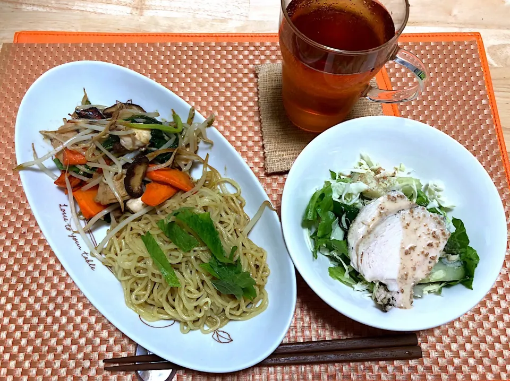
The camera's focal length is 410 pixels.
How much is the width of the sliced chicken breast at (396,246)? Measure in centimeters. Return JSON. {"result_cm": 5.8}
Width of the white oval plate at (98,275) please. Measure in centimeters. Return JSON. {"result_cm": 14.9}
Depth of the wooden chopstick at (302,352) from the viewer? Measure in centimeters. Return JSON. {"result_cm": 28.8}
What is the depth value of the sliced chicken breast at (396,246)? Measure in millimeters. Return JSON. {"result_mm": 254}
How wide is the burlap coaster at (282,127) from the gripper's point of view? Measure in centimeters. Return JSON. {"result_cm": 10.3}
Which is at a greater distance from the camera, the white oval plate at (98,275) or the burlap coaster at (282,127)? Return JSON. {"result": "burlap coaster"}
